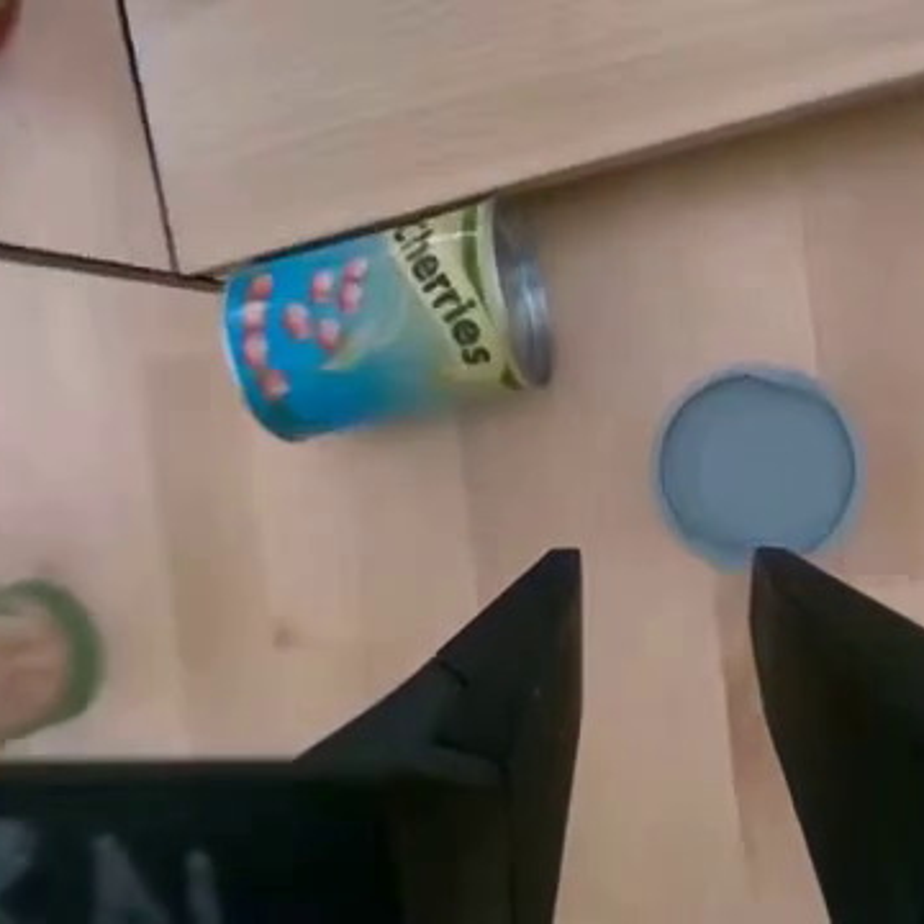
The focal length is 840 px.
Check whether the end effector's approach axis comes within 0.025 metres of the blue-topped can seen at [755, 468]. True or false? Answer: false
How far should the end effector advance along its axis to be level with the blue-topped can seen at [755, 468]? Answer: 5.8 inches
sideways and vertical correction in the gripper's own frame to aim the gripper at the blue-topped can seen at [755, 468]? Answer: right by 1.7 inches, down by 1.4 inches
